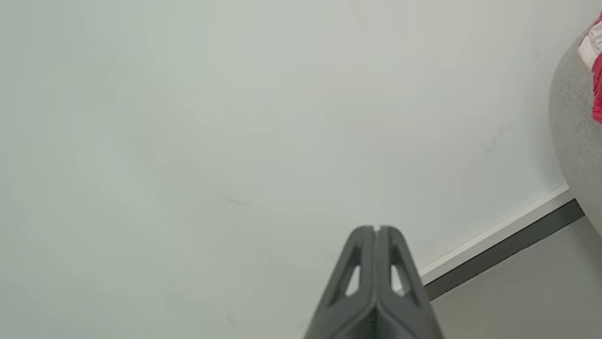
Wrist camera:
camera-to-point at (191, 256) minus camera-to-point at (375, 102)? 16.5 centimetres more distance.
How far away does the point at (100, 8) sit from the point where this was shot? Maybe 57.5 centimetres.
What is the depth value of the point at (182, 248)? About 74.6 centimetres from the camera.
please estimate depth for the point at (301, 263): It's 73.8 centimetres away.
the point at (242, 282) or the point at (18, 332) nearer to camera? It looks like the point at (242, 282) is nearer.
